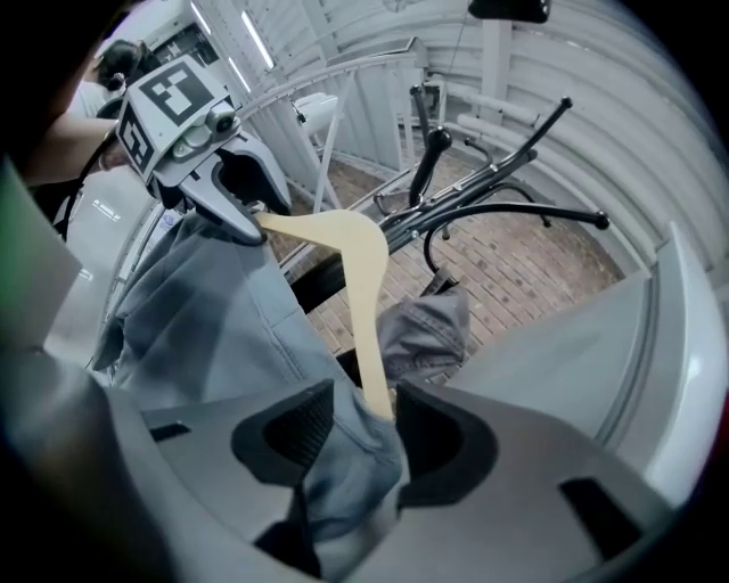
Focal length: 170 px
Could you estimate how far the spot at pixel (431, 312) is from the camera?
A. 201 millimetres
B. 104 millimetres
A.
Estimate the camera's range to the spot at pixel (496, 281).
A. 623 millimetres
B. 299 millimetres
A.
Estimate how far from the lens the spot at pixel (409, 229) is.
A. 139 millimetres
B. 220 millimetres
B.
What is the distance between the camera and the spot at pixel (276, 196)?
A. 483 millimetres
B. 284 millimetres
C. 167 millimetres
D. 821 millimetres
C.
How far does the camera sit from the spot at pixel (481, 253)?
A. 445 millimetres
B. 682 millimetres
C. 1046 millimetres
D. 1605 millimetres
B.
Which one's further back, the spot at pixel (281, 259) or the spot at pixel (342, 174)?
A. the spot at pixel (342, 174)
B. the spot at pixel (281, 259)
A.
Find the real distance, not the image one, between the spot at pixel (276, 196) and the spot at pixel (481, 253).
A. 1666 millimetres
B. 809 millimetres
B.
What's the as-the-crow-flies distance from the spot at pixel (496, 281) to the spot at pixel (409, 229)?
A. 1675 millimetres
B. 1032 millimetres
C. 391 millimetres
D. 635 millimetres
D.
